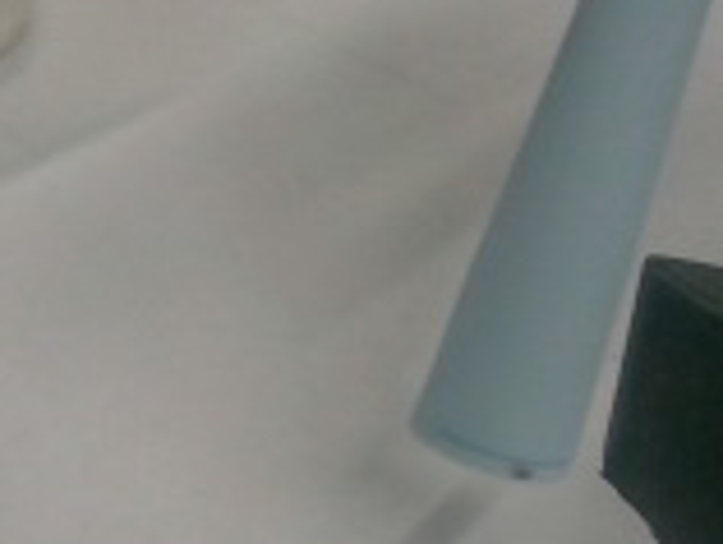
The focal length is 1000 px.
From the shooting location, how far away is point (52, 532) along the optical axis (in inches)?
7.46

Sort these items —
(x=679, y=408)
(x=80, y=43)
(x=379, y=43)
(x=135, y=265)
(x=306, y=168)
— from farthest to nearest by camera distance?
(x=379, y=43) > (x=80, y=43) > (x=306, y=168) > (x=135, y=265) > (x=679, y=408)

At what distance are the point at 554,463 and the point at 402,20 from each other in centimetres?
23.1

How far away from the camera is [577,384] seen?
0.19 metres

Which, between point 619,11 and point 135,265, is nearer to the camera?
point 619,11

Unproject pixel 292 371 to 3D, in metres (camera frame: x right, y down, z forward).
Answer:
(-0.017, 0.024, 0.239)

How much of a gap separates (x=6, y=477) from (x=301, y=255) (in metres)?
0.10

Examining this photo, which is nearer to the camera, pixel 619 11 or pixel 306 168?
pixel 619 11

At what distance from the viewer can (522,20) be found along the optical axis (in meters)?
0.40

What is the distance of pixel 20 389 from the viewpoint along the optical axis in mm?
214

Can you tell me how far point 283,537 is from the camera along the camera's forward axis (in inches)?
8.00

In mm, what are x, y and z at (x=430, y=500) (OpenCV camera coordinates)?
(14, 50, 221)

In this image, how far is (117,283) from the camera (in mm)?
246

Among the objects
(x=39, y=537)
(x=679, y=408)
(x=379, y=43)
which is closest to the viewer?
(x=679, y=408)

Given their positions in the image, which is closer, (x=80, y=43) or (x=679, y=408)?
(x=679, y=408)

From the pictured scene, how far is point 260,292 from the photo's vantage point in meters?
0.26

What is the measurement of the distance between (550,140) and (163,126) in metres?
0.14

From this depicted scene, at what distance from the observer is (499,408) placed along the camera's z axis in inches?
7.39

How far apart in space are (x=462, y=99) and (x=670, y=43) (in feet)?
0.52

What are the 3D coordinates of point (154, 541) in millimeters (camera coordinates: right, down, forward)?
(-41, 54, 194)

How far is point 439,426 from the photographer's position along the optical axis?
0.629ft

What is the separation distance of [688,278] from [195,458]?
0.446 ft

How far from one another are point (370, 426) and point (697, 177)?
0.16 metres
